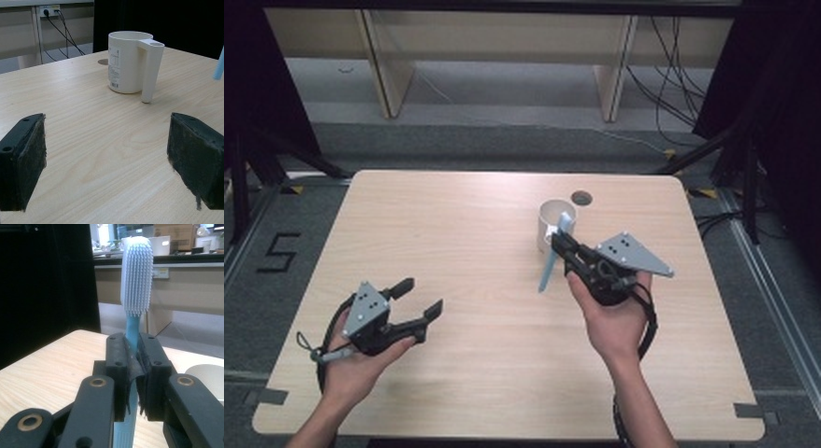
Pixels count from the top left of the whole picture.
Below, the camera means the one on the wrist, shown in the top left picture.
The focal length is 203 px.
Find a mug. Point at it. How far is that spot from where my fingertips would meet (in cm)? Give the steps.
Where the fingertips would meet: pixel (108, 125), depth ≈ 11.4 cm
Mug: pixel (131, 61), depth ≈ 33.3 cm
Forward = object depth − fingertip depth = 33.3 − 11.4 = 21.9 cm
Right of the fingertips ≈ 5.6 cm
Down from the fingertips ≈ -9.1 cm
Distance = √(forward² + right² + down²) = √(21.9² + 5.6² + (-9.1)²) = 24.4 cm
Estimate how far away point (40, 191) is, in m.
0.198
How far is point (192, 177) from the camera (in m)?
0.081
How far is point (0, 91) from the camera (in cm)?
38.1
